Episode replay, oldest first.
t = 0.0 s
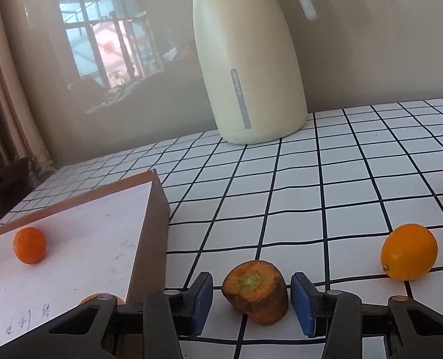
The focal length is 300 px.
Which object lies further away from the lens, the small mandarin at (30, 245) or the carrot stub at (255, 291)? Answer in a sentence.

The small mandarin lies farther out.

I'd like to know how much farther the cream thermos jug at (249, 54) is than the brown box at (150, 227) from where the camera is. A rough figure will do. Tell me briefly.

About 5in.

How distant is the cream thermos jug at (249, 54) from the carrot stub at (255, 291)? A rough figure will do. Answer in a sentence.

They're about 12in apart.

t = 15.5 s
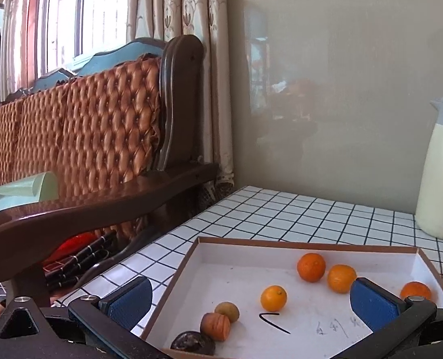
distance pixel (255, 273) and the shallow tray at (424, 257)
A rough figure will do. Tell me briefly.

Straight line: 10in.

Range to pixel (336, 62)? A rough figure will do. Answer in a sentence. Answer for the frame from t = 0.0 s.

I'd estimate 17in.

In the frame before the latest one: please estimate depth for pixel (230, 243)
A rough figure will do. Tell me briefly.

Estimated at 9in.

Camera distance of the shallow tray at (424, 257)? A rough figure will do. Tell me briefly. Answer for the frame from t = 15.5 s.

Close to 13in.

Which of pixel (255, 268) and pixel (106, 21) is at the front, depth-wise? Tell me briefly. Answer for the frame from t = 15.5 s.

Pixel (255, 268).

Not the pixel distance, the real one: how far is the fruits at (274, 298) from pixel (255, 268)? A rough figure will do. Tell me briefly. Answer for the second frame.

About 4in, straight-line.

